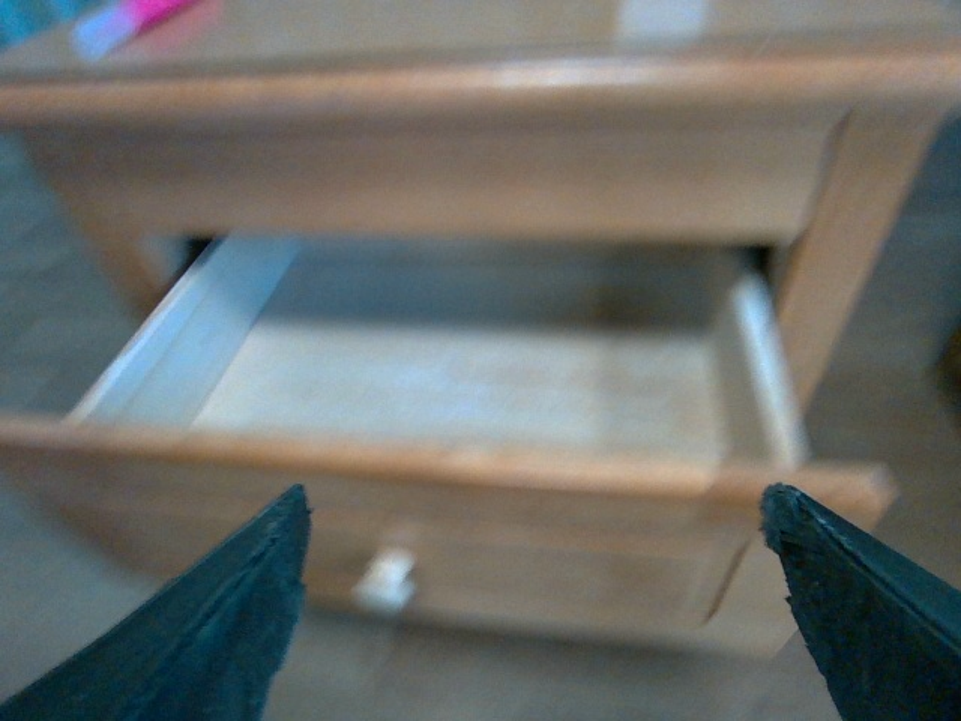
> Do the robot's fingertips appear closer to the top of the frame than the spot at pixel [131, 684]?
Yes.
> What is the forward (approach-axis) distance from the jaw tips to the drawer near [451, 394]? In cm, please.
The drawer near [451, 394]: 25.7 cm.
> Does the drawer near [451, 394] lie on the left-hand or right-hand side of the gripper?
For the drawer near [451, 394], it's left.
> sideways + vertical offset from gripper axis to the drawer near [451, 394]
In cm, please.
Shift 2.9 cm to the left and 14.3 cm down.
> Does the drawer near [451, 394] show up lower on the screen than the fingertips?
No.
